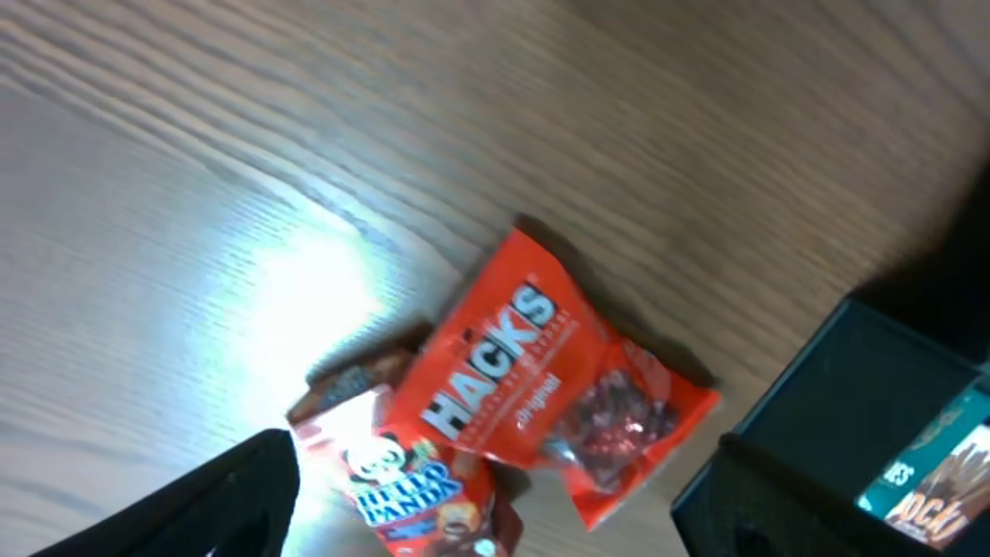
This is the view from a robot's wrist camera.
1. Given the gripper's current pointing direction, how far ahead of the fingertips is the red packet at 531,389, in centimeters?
Roughly 13.5 cm ahead of the tips.
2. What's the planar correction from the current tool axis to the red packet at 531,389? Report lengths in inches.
Move 0.7 in right and 3.6 in down.
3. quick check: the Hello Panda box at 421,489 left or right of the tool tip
Left, I think.
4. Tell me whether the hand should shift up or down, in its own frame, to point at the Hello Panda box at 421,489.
Go down.
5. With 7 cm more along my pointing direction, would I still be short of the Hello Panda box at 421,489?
yes
